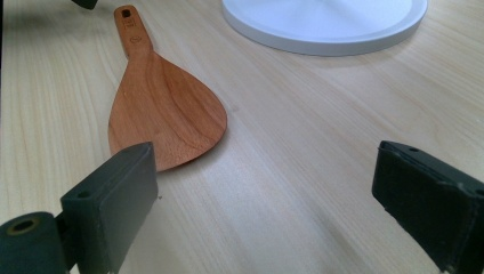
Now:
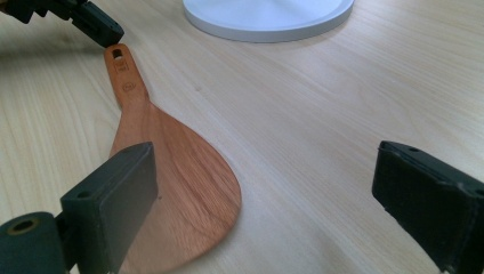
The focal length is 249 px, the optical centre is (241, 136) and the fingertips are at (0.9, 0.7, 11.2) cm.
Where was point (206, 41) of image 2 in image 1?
[245, 48]
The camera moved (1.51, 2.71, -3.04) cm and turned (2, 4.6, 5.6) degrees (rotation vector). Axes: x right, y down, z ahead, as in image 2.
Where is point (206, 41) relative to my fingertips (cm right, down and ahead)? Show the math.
Match in image 1: (245, 48)
Lens distortion: small
With the camera's turn undone = (245, 48) rotated by (-2, -4.6, -5.6) degrees = (217, 58)
Parallax in y = 58 - 41 = 17 px
Pixels from centre = 58 - 136 = -78 px
Depth = (focal length · move down - pixels from centre · move ahead) / parallax = (249 · 2.71 - (-78) · (-3.04)) / 17 = (674.79 - 237.12) / 17 = 437.67 / 17 = 25.7 cm
Right of the camera = (x - centre x) · depth / focal length = (206 - 241) · 25.7 / 249 = -3.6 cm
Down from the camera = (y - centre y) · depth / focal length = (41 - 136) · 25.7 / 249 = -9.8 cm
Offset = (right, down, depth) - fingertips = (-3.6, -9.8, 25.7) - (0.9, 0.7, 11.2) = (-4.5, -10.5, 14.5) cm
Is that point where the fingertips would close? no
